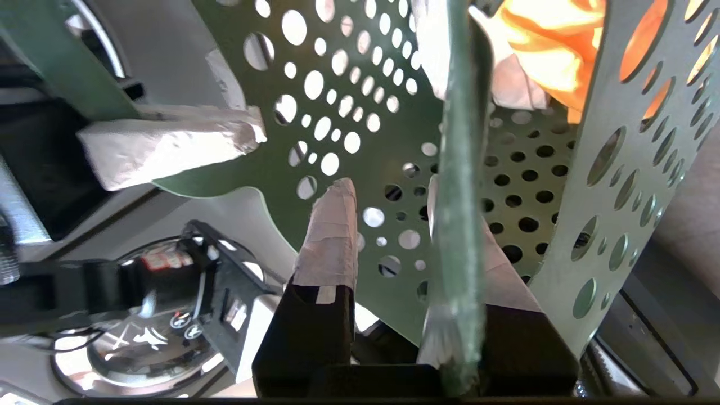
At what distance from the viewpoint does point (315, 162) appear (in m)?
0.22

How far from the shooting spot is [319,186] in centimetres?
22.1

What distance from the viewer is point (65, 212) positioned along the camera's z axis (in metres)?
0.15

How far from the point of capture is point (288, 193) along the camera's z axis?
21.5 cm

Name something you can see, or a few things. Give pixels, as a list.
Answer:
- chrome ring (141, 337)

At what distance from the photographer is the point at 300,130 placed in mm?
220

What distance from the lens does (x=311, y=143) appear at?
22.2cm
